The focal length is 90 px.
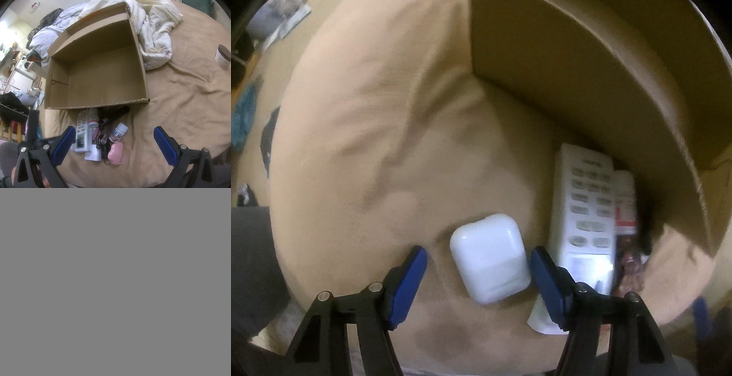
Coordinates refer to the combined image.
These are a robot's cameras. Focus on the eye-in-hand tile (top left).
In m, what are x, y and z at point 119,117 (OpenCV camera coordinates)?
(0.010, 0.056, 0.225)

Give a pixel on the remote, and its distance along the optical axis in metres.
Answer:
[82, 129], 0.222 metres

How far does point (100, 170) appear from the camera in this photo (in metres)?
0.181

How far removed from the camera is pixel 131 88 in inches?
9.39

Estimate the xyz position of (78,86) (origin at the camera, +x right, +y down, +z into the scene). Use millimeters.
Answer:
(-128, -27, 313)

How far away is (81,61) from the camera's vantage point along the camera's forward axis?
32.4 centimetres

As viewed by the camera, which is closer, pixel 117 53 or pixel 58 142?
pixel 58 142

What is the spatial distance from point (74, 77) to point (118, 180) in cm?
36.6

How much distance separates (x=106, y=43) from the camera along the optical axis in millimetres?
248

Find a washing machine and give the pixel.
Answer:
[26, 65]

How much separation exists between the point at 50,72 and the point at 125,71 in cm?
24.8

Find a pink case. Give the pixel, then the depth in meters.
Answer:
[116,153], 0.175 meters

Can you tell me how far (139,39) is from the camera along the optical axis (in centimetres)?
26.7

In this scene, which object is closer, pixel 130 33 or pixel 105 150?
pixel 105 150

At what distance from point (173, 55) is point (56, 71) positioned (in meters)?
0.393

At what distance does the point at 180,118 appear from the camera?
6.69 inches

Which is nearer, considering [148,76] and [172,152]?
[172,152]

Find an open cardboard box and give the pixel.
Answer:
(97, 70)

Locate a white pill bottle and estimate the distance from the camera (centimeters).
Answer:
[119,132], 19.5 centimeters

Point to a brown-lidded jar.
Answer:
[223, 58]

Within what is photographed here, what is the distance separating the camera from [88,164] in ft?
0.649

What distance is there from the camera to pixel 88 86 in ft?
0.970

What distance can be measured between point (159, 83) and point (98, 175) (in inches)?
11.48
